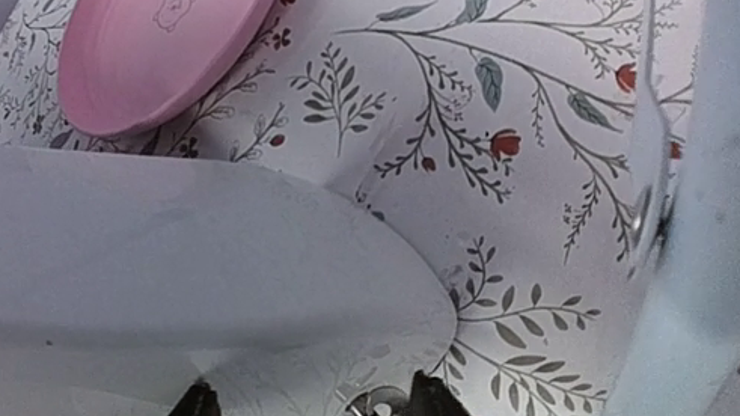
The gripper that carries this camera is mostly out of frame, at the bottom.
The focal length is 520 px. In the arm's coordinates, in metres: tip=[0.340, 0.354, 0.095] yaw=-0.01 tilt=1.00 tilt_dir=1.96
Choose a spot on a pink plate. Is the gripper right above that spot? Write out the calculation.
Pink plate: at (174, 3)
Going straight down, the gripper lands at: (412, 388)
Error right in the picture ≈ -0.146 m
Error up in the picture ≈ 0.225 m
Picture right, in the arm's axes = (cos(yaw), sin(yaw)) = (cos(-0.01), sin(-0.01)) = (1.000, -0.010)
Picture up, in the arm's axes = (-sin(yaw), cos(yaw)) = (0.010, 1.000)
Move = error right × picture right + error up × picture up = -0.146 × (1.000, -0.010) + 0.225 × (0.010, 1.000) = (-0.144, 0.226) m
Target = tip + move = (0.340, 0.354) + (-0.144, 0.226) = (0.196, 0.580) m
Distance to move = √((-0.144)² + 0.226²) = 0.268 m
Lined up (within 0.02 m)? 0.268 ≥ 0.02, so no
